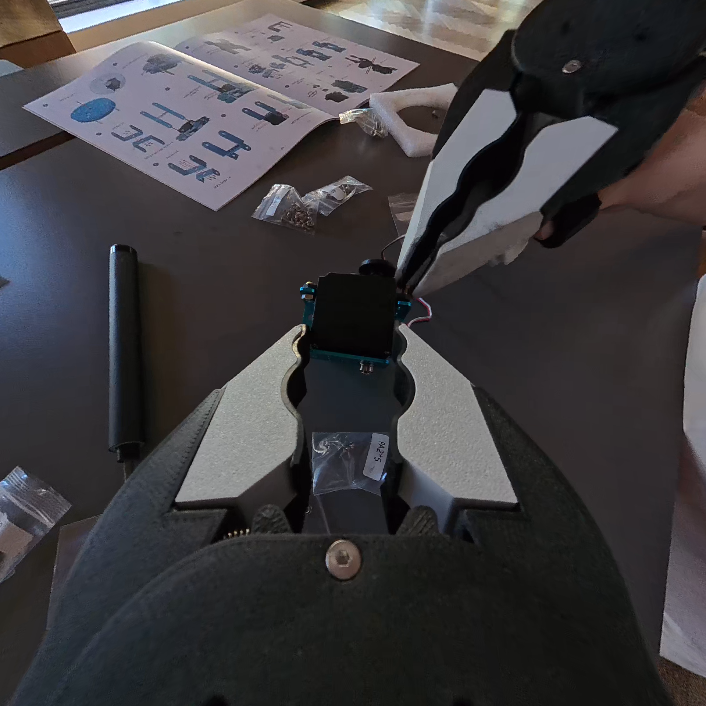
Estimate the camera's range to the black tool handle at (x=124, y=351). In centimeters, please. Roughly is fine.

18 cm

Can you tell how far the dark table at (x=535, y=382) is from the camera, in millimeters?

205 mm

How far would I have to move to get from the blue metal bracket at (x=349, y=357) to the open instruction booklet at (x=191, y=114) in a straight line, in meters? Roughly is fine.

0.36 m

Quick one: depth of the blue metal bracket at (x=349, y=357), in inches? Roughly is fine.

6 in

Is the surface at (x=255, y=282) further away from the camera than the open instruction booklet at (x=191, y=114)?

Nope

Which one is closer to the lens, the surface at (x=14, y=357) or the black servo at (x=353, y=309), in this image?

The black servo at (x=353, y=309)

